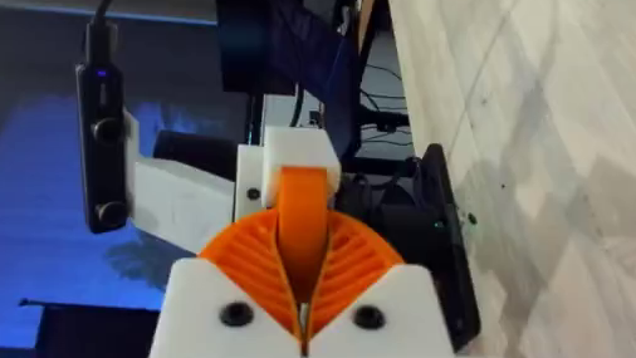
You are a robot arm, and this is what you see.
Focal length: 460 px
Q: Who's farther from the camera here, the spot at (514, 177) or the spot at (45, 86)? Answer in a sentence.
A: Depth comparison of the spot at (514, 177) and the spot at (45, 86): the farther is the spot at (45, 86).
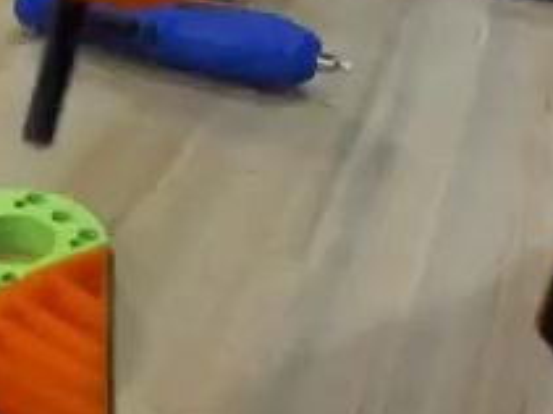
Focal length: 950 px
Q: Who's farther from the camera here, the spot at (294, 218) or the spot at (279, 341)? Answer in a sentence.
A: Depth comparison of the spot at (294, 218) and the spot at (279, 341): the farther is the spot at (294, 218).
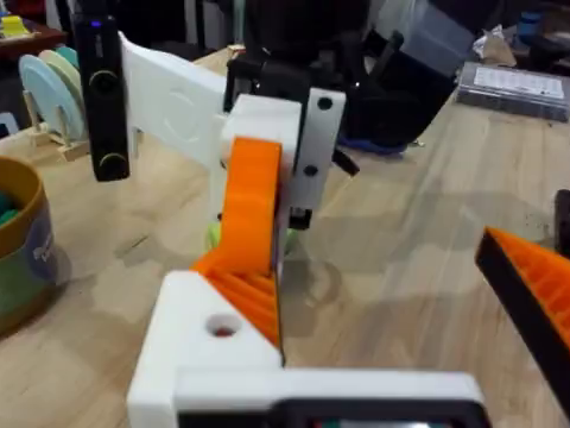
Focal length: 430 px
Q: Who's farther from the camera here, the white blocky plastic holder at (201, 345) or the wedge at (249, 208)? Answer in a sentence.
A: Depth comparison of the white blocky plastic holder at (201, 345) and the wedge at (249, 208): the farther is the wedge.
